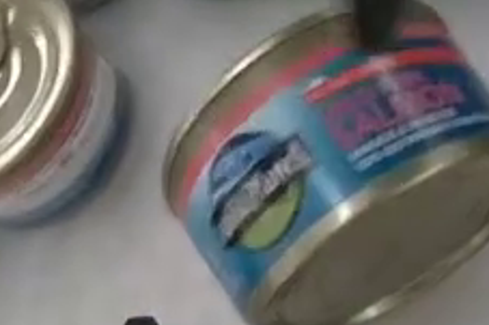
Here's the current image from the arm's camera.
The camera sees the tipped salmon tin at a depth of 14.0 cm.
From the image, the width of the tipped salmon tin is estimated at 7.3 cm.
